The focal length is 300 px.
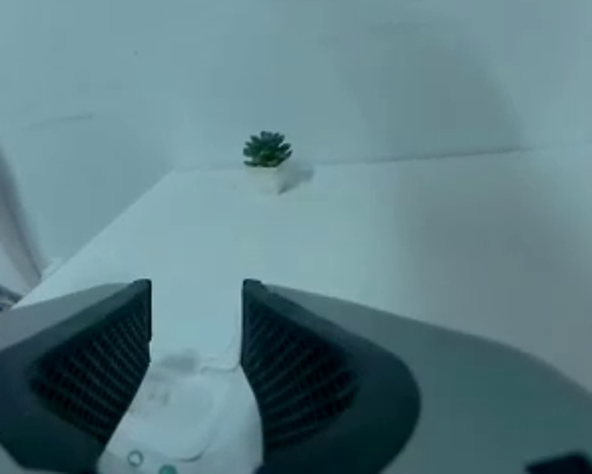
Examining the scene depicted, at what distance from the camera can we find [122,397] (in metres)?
0.089

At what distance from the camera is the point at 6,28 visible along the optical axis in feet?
1.242

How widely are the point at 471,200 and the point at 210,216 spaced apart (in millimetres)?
339

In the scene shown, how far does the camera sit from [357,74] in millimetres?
417

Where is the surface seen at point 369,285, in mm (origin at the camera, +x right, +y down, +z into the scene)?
(67, 45, 295)

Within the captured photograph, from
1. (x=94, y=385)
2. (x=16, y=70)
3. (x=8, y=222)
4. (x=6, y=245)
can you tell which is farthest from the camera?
(x=6, y=245)

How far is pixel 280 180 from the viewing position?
0.426 meters

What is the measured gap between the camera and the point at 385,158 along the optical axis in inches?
19.24

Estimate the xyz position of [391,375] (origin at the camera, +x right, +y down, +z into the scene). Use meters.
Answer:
(0.021, 0.030, 0.067)

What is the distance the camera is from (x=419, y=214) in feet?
1.227

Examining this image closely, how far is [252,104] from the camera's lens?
0.458 meters

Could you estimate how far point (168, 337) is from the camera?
0.828ft

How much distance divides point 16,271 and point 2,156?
0.571 meters

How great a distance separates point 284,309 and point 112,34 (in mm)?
586

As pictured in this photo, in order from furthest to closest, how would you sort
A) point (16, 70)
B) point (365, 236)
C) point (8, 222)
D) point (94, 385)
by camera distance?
point (8, 222) → point (16, 70) → point (365, 236) → point (94, 385)

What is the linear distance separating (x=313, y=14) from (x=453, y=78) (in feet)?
0.754

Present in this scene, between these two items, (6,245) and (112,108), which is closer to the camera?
(112,108)

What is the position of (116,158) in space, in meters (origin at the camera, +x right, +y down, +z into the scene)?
(-0.378, -0.152, 0.549)

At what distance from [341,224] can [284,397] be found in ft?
0.961

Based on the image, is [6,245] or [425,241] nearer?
[425,241]

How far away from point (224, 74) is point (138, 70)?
17.5 centimetres

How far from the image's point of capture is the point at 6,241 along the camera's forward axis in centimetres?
83.0

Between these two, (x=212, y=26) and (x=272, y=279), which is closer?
(x=272, y=279)
